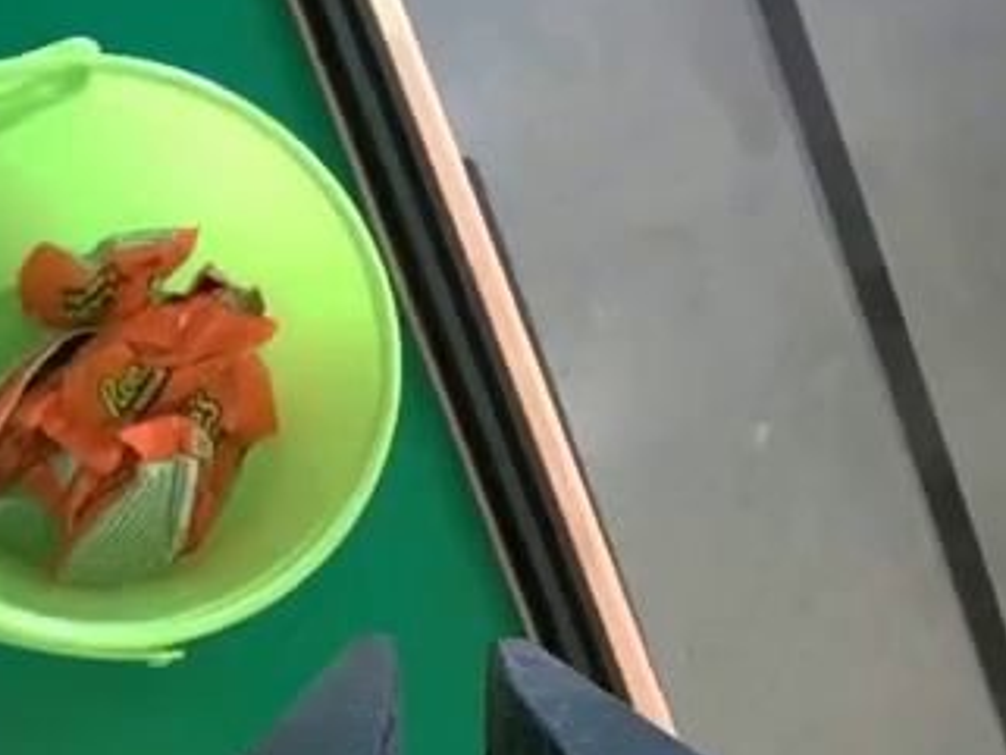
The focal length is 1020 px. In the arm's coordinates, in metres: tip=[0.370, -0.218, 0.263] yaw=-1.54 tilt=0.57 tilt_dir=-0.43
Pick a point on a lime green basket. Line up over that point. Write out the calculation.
Lime green basket: at (70, 142)
Where the gripper would land: (191, 680)
Gap right in the picture ≈ -0.047 m
Gap up in the picture ≈ 0.148 m
Picture right, in the arm's axes = (cos(yaw), sin(yaw)) = (cos(-1.54), sin(-1.54)) = (0.031, -1.000)
Picture up, in the arm's axes = (-sin(yaw), cos(yaw)) = (1.000, 0.031)
Move = gap right · picture right + gap up · picture up = -0.047 · (0.031, -1.000) + 0.148 · (1.000, 0.031) = (0.147, 0.052) m
Goal = tip + move = (0.370, -0.218) + (0.147, 0.052) = (0.517, -0.166) m
Length of the move = √(0.147² + 0.052²) = 0.156 m
Already lined up (within 0.02 m)? 0.156 ≥ 0.02, so no
